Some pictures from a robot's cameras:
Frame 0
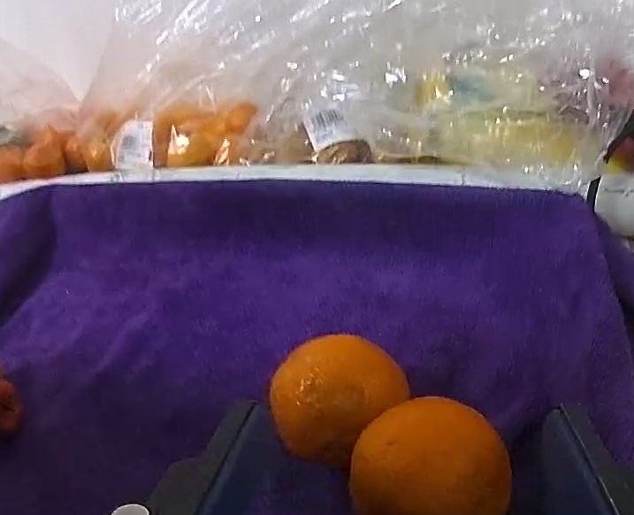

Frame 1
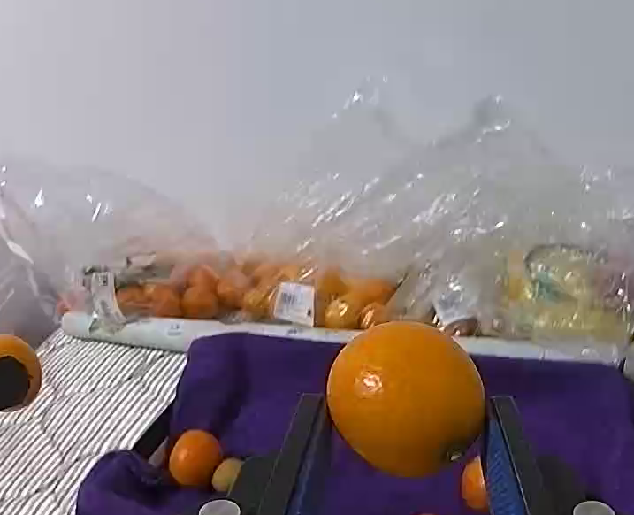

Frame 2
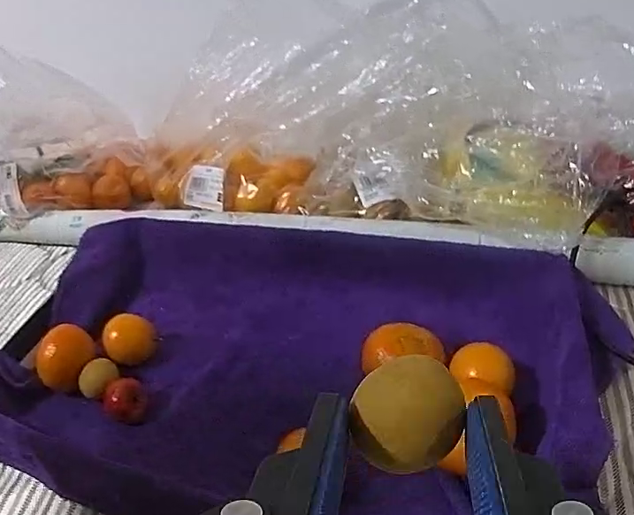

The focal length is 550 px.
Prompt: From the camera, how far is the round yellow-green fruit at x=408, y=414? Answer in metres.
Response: 0.113

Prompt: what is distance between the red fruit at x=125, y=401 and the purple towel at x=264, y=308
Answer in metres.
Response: 0.114

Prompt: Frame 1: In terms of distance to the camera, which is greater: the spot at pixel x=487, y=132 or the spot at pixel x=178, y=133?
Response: spot at pixel x=178, y=133

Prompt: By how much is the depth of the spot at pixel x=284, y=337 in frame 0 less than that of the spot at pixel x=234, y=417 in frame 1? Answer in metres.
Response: 0.202

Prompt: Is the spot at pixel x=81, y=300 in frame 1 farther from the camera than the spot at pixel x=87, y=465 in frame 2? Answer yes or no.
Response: Yes

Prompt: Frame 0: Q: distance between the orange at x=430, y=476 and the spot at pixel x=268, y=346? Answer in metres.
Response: 0.115

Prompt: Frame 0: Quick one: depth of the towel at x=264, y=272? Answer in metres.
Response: 0.264

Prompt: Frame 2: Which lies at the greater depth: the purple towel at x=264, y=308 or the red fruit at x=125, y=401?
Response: purple towel

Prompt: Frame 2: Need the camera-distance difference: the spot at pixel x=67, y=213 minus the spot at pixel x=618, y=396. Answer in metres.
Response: 0.217

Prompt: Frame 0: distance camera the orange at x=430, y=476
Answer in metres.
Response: 0.118

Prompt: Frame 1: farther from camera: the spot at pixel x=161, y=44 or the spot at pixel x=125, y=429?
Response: spot at pixel x=161, y=44

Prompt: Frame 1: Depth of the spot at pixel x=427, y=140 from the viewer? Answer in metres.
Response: 0.518

